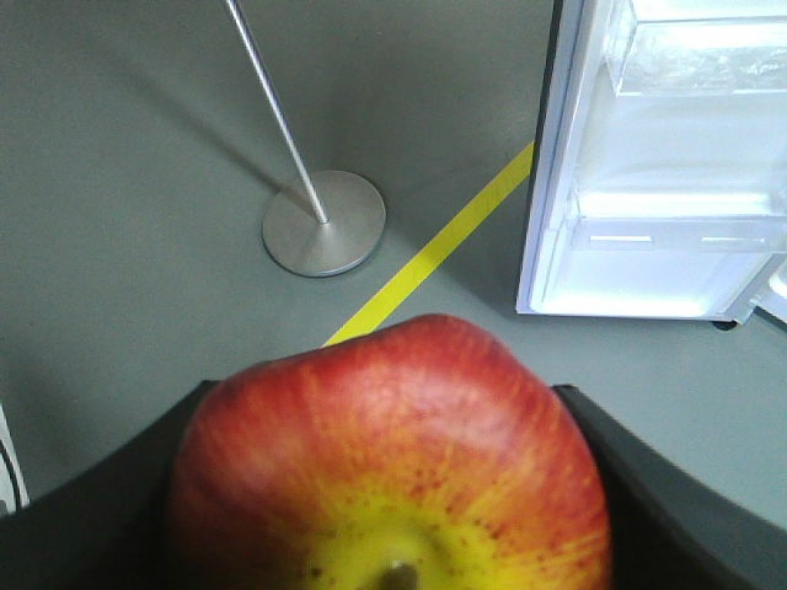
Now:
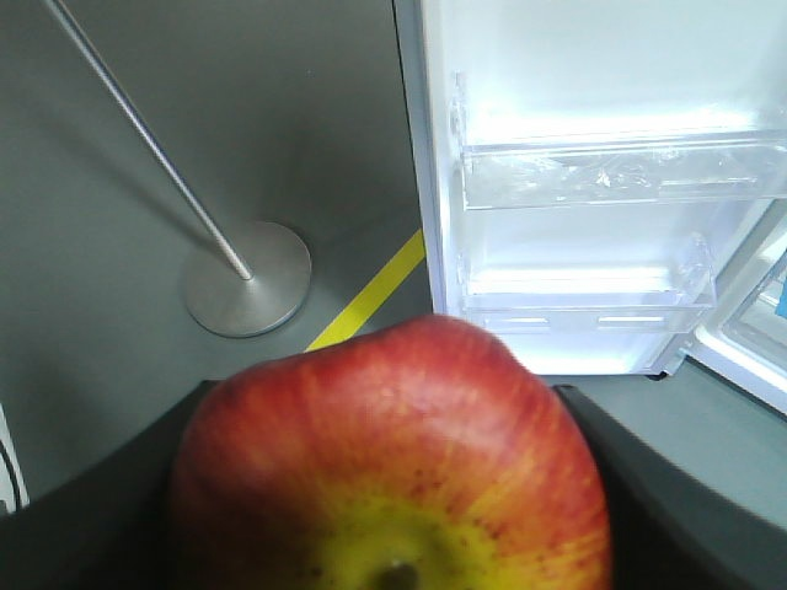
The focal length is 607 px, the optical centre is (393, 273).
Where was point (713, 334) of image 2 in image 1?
[785, 285]
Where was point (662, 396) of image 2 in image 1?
[728, 346]
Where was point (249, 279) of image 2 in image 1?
[325, 223]
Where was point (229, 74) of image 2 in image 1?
[301, 35]
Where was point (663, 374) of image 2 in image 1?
[733, 323]
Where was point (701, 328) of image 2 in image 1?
[775, 277]
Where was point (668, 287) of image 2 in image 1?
[768, 211]
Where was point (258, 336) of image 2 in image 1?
[334, 276]
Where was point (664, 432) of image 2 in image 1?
[733, 377]
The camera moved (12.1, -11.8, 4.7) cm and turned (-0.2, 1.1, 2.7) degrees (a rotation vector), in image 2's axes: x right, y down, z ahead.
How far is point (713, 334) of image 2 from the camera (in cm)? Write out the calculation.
Match in image 1: (785, 285)
Lens distortion: small
Corrected for the turn = (785, 285) rotated by (0.2, -1.1, -2.7) degrees = (769, 265)
Disparity in y = 265 - 334 = -69 px
Pixels from centre = 265 - 273 = -8 px
Depth = (focal length × move down - pixels from centre × move ahead) / disparity = (607 × (-11.8) - (-8) × 4.7) / (-69) = (-7162.6 - (-37.6)) / (-69) = -7125 / (-69) = 103.3 cm
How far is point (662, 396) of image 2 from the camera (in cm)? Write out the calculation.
Match in image 1: (728, 346)
Lens distortion: small
Corrected for the turn = (728, 346) rotated by (0.2, -1.1, -2.7) degrees = (716, 328)
Disparity in y = 328 - 396 = -68 px
Pixels from centre = 328 - 273 = 55 px
Depth = (focal length × move down - pixels from centre × move ahead) / disparity = (607 × (-11.8) - 55 × 4.7) / (-68) = (-7162.6 - 258.5) / (-68) = -7421.1 / (-68) = 109.1 cm
